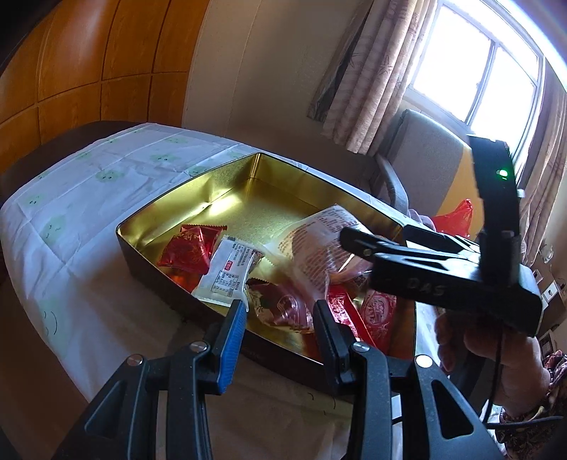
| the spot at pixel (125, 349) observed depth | 5 inches |
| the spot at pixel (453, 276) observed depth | 3 inches |
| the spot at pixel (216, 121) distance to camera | 53 inches |
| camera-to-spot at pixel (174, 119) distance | 52 inches |
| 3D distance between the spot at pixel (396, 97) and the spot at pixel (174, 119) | 59 inches |
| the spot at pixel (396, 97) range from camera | 32 inches |
